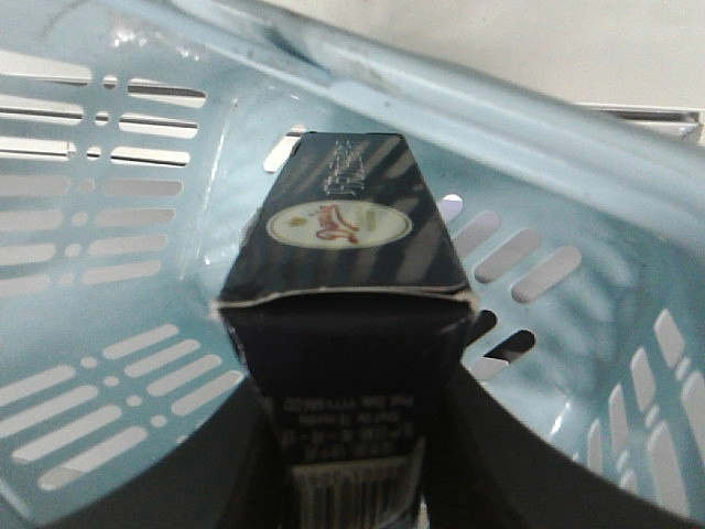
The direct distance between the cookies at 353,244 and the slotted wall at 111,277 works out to 0.227m.
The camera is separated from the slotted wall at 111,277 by 0.283m.
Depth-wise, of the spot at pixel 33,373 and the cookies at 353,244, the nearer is the cookies at 353,244.
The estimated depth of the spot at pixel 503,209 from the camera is 0.261m.
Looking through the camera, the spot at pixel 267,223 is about 0.104m away.
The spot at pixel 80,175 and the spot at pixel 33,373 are 0.091m apart.
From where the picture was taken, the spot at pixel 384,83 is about 0.118m away.
